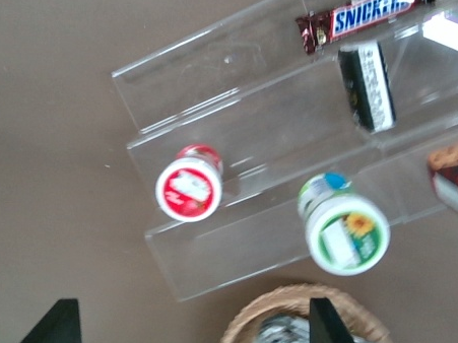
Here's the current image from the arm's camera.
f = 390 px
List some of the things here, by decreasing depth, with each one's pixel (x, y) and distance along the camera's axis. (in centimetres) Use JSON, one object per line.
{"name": "white plastic object", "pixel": [189, 189], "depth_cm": 33.3}
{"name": "Snickers candy bar", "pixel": [366, 80], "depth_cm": 33.2}
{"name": "white green lidded container", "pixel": [346, 233], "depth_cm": 27.0}

